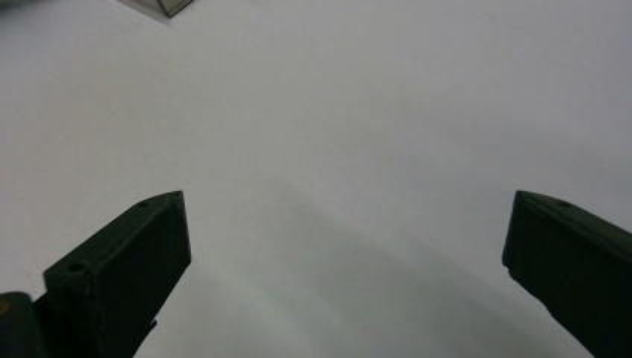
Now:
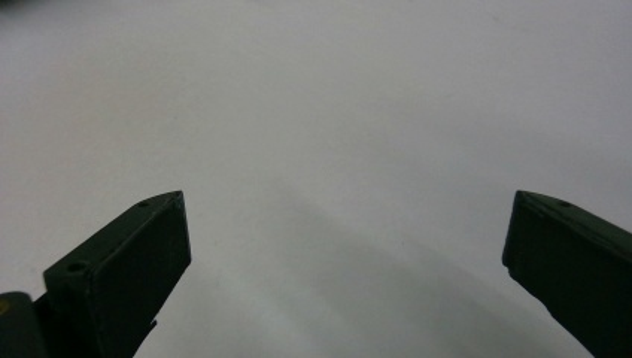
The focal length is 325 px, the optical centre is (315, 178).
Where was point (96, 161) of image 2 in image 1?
[93, 163]
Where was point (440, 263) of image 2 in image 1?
[439, 263]
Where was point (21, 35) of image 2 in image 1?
[19, 36]
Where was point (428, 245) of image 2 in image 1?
[427, 245]
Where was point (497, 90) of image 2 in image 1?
[496, 88]
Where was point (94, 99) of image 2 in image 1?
[92, 100]
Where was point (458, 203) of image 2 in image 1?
[457, 203]
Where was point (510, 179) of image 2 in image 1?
[509, 179]
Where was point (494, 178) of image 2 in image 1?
[493, 177]
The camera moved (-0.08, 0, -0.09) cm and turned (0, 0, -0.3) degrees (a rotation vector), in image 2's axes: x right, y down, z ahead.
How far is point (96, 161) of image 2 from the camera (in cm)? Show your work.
Match in image 1: (93, 163)
Lens distortion: small
With the camera's turn undone = (93, 163) rotated by (0, 0, 0.3) degrees = (93, 162)
Disparity in x = 93 - 96 = -3 px, too small to triangulate
Estimated depth ≈ 18.4 cm
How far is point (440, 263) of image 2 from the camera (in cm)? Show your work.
Match in image 1: (439, 263)
Lens distortion: small
With the camera's turn undone = (439, 263) rotated by (0, 0, 0.3) degrees = (439, 264)
Disparity in x = 439 - 440 = -1 px, too small to triangulate
Estimated depth ≈ 12.8 cm
